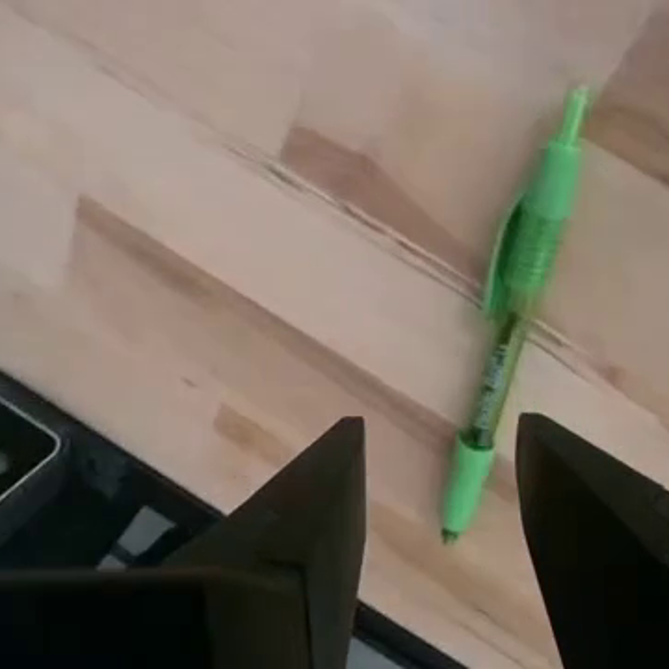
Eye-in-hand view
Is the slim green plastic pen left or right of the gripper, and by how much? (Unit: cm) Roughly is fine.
Right 2 cm
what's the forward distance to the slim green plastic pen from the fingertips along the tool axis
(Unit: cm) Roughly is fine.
Roughly 5 cm
